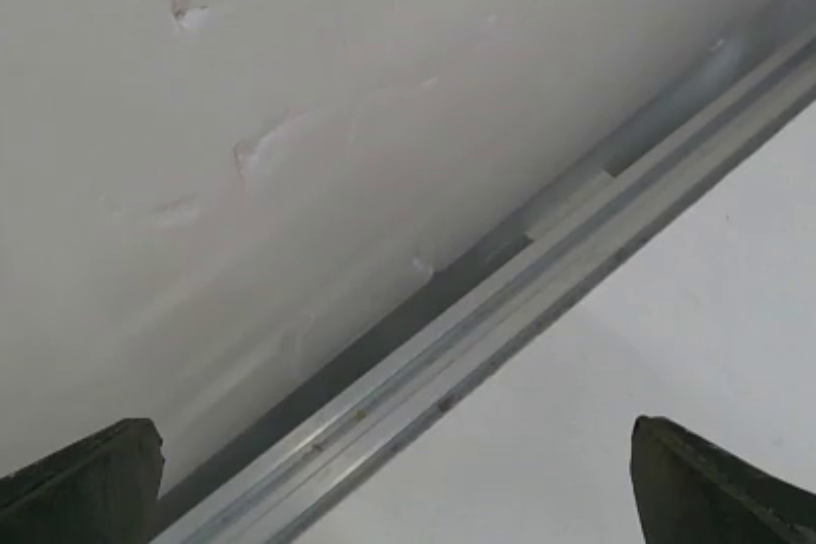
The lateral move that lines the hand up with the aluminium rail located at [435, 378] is 13 millimetres to the right.
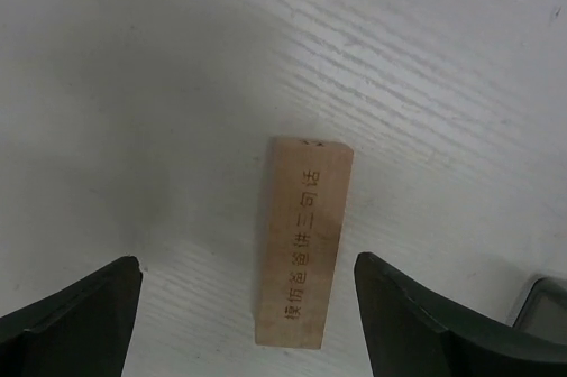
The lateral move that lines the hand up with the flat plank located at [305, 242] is 20 millimetres to the right.
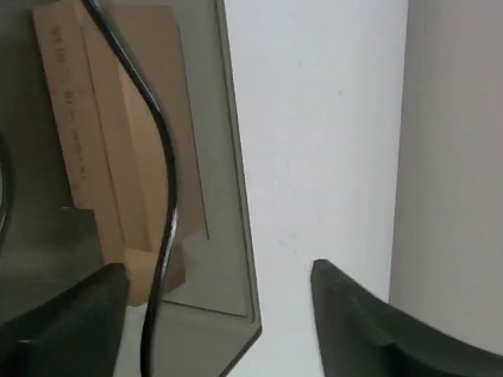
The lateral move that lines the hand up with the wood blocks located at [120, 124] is 34 millimetres to the left.
